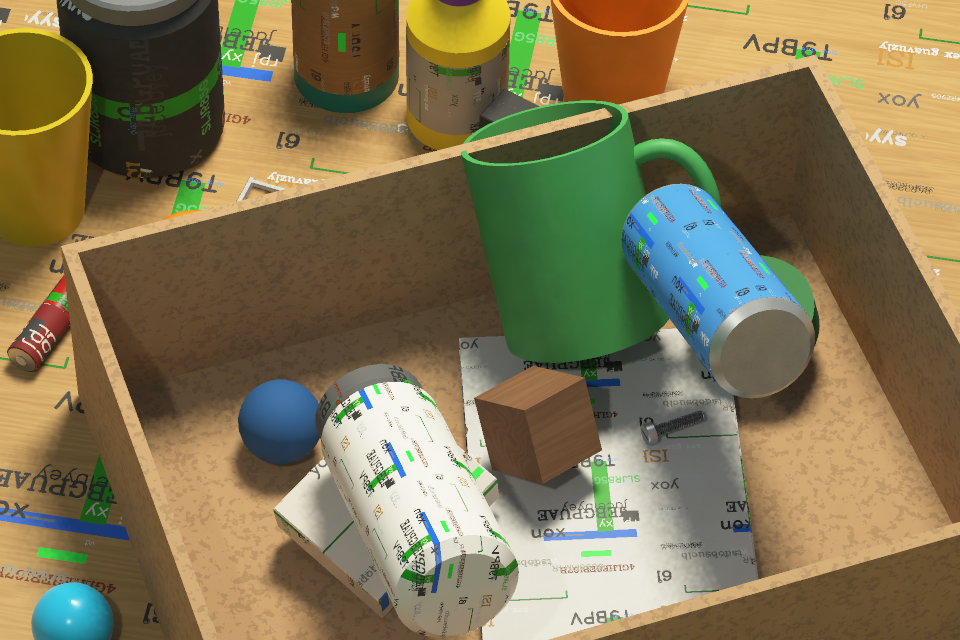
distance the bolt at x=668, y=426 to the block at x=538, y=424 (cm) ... 9
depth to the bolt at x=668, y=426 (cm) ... 187
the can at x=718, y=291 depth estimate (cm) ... 174
